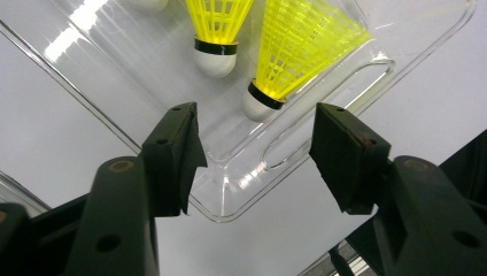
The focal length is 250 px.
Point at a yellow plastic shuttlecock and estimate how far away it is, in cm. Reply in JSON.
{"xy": [311, 35], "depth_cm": 13.0}
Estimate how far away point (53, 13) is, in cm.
15.6
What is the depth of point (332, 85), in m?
0.190
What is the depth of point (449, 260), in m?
0.047
